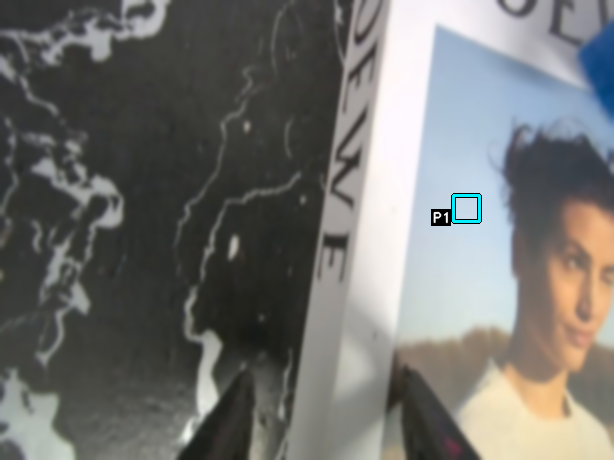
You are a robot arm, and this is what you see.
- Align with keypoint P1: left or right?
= right
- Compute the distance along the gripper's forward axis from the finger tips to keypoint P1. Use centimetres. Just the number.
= 3.0
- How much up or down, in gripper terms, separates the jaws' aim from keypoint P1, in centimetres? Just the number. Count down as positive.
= -4.2
